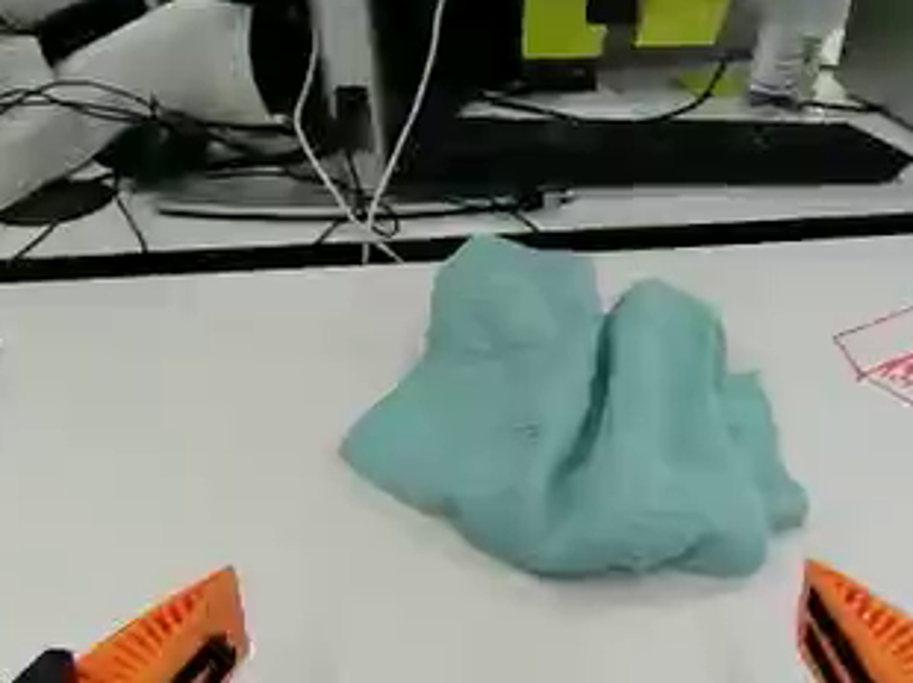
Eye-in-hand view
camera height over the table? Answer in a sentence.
It's 9.6 inches up.
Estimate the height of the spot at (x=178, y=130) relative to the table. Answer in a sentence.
It's 1.5 inches up.
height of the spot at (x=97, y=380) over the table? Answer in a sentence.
It's 0.0 inches up.
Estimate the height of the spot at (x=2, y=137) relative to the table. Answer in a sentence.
It's 2.5 inches up.
